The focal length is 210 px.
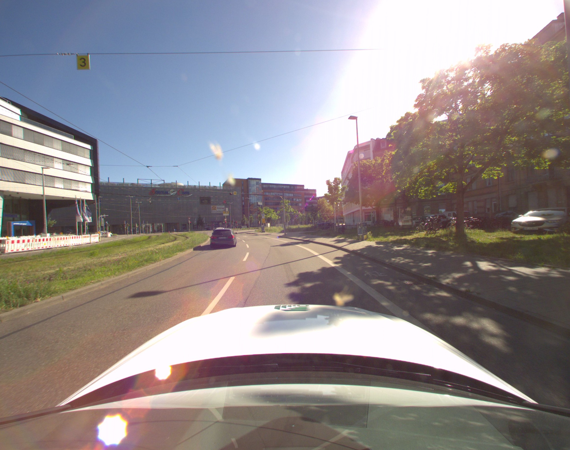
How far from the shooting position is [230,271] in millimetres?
7137

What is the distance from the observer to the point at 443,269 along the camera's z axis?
6.02m

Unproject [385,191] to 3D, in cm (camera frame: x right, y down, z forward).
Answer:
(1067, -349, 2361)

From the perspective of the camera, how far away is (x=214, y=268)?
7.70 meters

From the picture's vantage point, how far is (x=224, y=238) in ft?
47.6

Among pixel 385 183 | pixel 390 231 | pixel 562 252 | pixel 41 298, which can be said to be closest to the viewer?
pixel 41 298

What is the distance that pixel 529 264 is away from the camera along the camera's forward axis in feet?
18.3

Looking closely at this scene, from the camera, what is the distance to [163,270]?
24.9 ft

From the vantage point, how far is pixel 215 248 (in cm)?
1467

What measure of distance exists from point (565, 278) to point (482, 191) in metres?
36.2

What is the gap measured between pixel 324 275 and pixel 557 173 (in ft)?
101

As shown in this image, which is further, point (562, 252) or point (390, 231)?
point (390, 231)

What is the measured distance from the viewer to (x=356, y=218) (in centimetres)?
5820

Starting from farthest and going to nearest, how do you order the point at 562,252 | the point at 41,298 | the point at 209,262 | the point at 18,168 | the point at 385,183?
the point at 18,168
the point at 385,183
the point at 209,262
the point at 562,252
the point at 41,298

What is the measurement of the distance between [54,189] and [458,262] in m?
60.2

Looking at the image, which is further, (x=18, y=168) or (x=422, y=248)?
(x=18, y=168)

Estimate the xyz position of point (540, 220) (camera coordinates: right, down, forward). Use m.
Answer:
(12.43, -0.16, 10.54)

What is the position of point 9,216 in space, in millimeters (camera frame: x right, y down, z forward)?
(-49398, -1175, 37734)

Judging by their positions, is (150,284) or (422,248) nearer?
(150,284)

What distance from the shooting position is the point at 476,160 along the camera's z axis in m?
13.5

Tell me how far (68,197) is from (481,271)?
6112 centimetres

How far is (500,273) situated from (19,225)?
196ft

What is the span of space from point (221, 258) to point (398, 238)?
1087 centimetres
